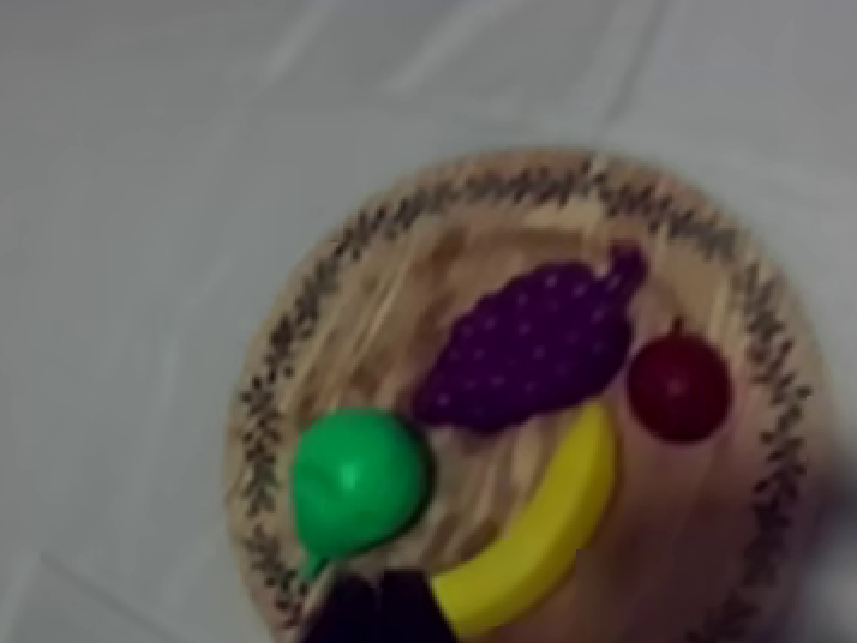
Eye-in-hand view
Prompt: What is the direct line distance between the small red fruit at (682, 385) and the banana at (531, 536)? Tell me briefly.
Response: Somewhere around 3.6 in.

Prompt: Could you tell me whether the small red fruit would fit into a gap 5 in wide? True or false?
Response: true

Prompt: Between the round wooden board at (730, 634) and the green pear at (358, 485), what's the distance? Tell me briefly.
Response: Straight line: 7.1 in.

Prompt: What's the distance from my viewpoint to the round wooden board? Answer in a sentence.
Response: Its depth is about 15.0 in.

